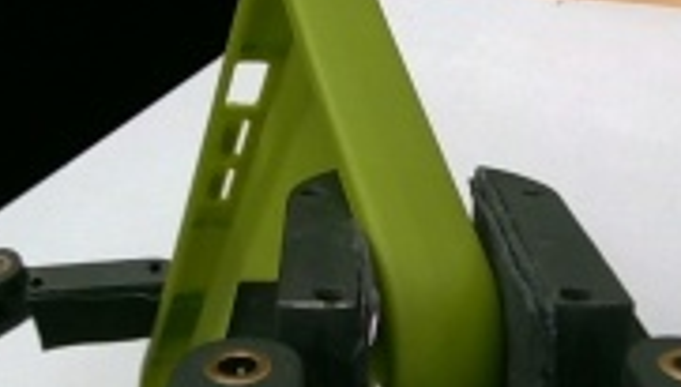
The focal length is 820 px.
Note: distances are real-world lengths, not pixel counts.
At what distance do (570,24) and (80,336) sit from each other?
338mm

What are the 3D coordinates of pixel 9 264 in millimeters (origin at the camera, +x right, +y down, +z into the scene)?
(-77, 17, 192)

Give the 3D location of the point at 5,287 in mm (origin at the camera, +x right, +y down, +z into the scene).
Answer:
(-77, 22, 189)

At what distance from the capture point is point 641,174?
335 mm

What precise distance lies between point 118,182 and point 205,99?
84 mm

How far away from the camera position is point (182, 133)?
0.49 metres

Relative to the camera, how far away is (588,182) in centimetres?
34.2

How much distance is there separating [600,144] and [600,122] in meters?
0.02

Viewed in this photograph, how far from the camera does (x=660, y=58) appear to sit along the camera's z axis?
39.5cm

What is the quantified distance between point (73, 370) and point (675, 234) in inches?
9.84

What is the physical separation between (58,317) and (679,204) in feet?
0.76

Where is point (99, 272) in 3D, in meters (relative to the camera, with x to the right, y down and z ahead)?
(-0.058, 0.019, 0.198)

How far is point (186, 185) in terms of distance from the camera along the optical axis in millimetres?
439

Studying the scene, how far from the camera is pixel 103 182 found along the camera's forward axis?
47.3 centimetres

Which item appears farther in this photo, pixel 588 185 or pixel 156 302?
pixel 588 185

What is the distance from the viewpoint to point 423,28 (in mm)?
502

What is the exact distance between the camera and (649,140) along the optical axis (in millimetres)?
350

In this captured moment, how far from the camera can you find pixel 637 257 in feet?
0.98

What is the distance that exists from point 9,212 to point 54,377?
0.16 meters
